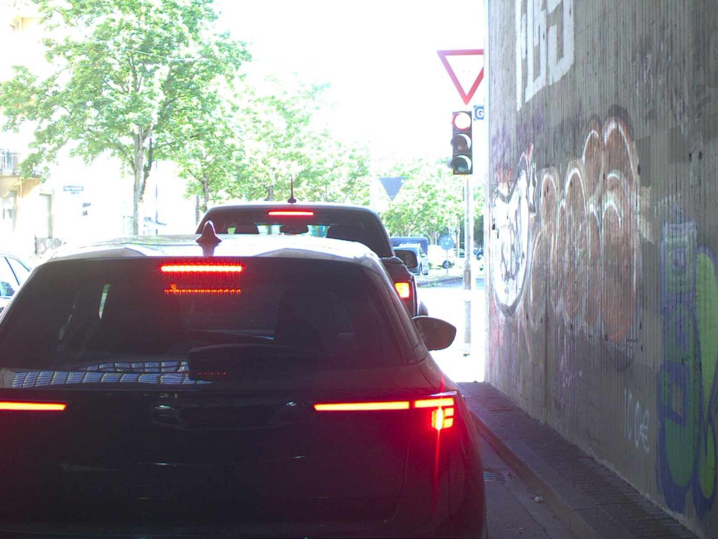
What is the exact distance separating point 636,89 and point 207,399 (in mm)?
5290

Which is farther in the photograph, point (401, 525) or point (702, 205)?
point (702, 205)

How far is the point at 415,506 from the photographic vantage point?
4.37m

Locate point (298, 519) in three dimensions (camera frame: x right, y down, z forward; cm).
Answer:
(-17, 69, 430)

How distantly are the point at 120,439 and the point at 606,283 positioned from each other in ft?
20.3

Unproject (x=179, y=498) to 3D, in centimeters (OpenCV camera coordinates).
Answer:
(-50, 63, 429)

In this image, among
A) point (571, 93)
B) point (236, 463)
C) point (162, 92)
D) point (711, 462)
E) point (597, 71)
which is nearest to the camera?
point (236, 463)

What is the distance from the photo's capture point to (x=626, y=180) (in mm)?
9377

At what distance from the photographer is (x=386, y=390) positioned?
4.52 meters

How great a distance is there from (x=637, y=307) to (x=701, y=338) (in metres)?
1.53

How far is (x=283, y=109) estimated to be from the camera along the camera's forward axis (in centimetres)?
6685

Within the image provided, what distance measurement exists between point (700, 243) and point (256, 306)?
3360 millimetres

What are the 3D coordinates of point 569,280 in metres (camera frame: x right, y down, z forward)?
(1.56, 0.08, 11.41)

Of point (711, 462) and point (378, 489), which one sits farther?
point (711, 462)

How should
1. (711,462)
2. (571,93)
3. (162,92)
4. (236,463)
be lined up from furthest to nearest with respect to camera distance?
(162,92), (571,93), (711,462), (236,463)

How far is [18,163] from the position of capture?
62284mm

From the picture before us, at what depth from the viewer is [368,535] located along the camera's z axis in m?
4.28

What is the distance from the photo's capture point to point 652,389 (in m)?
8.59

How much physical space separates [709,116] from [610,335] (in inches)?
112

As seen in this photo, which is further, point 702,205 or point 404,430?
point 702,205

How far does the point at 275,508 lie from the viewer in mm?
4273

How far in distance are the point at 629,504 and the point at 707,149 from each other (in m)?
2.21

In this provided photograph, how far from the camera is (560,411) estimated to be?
469 inches
